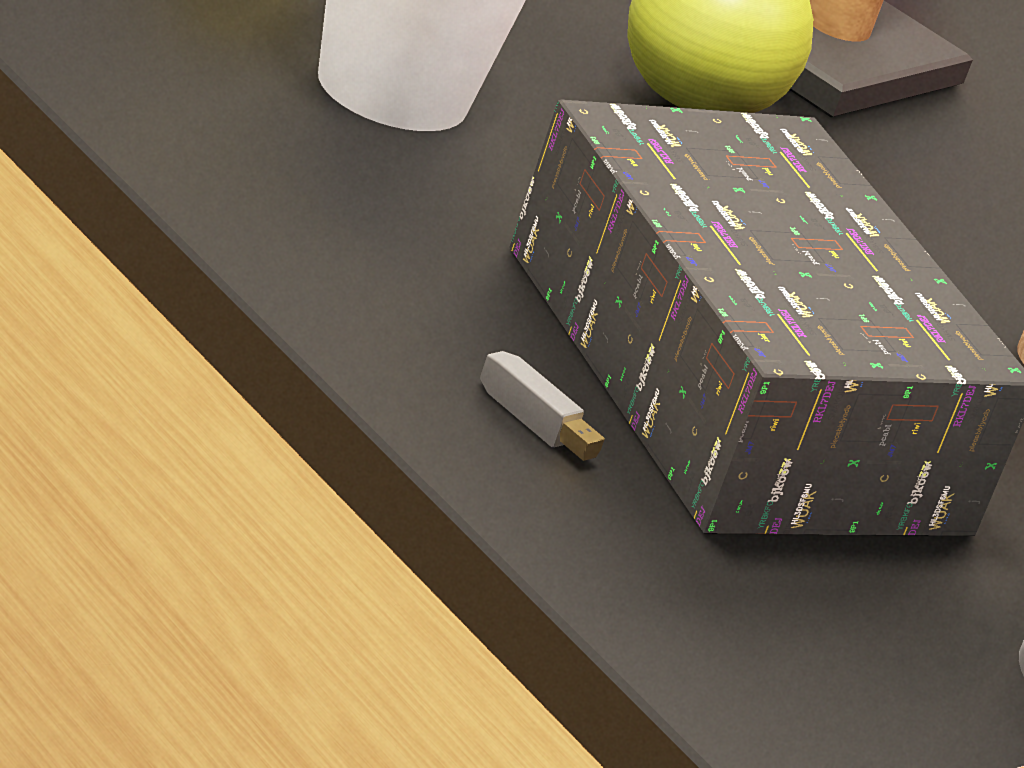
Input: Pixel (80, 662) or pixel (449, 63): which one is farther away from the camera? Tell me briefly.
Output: I think pixel (80, 662).
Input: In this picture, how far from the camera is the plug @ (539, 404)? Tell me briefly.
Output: Its depth is about 117.2 centimeters.
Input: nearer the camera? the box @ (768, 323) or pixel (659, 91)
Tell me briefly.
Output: the box @ (768, 323)
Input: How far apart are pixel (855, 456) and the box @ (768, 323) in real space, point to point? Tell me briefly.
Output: approx 5.1 centimeters
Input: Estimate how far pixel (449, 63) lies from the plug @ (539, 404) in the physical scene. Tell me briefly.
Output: approx 19.2 centimeters
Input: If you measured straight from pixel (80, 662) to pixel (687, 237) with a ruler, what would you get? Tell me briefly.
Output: ~118.2 centimeters
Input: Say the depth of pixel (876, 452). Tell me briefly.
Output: 116.1 centimeters from the camera.
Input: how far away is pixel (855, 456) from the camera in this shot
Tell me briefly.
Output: It's 115.9 centimeters away.
